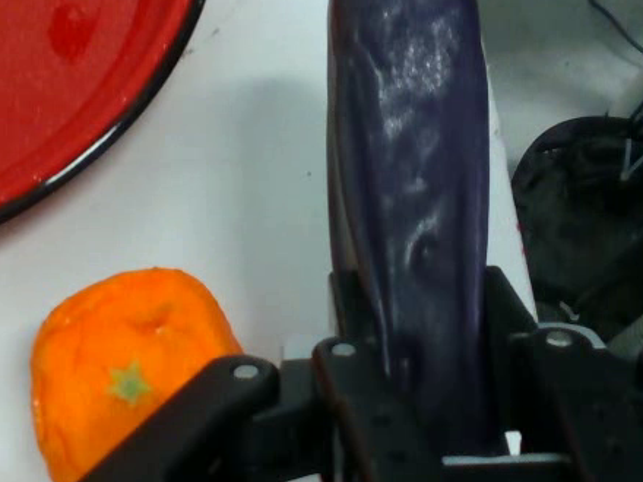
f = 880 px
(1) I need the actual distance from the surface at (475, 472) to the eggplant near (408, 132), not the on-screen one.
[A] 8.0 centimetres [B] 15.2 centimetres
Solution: [A]
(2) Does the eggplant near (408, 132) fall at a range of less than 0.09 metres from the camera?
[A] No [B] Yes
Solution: [A]
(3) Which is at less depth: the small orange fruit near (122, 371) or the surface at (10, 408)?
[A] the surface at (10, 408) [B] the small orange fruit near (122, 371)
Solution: [B]
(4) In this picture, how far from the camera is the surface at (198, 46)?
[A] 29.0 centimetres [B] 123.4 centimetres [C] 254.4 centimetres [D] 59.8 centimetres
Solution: [A]
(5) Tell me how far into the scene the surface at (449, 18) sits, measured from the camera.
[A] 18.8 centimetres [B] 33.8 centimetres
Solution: [A]
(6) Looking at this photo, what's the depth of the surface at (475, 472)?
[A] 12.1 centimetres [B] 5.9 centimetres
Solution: [A]
